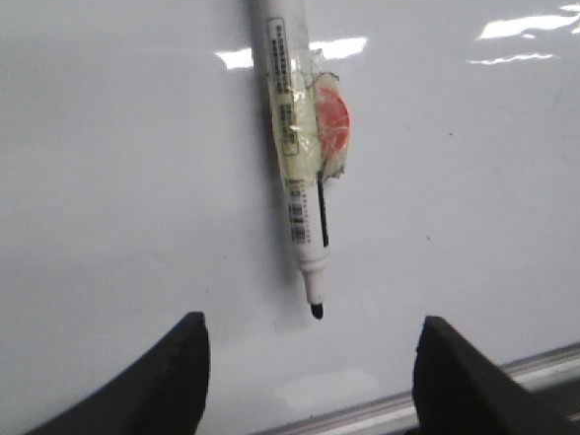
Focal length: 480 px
Input: Depth estimate for the marker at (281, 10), please. Measure in mm. Return JSON.
Output: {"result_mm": 157}
Input: How far left/right must the TCP travel to sit in line with the marker, in mm? Return JSON. Use signs: + is right.
Output: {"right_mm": -10}
Input: For the marker, give the up-or-down offset from the gripper's boresight in the wrist image. Measure in mm. Return JSON. Positive means down.
Output: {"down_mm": -77}
